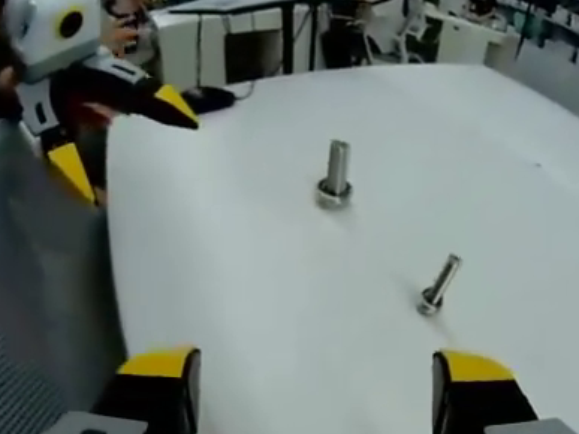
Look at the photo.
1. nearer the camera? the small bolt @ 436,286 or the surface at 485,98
The small bolt @ 436,286
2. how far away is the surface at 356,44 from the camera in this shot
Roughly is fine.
Approximately 2066 mm
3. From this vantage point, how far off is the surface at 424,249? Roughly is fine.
Approximately 276 mm
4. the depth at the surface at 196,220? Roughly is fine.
Approximately 306 mm
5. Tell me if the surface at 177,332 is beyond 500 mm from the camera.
No
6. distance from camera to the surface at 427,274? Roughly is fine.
Approximately 253 mm
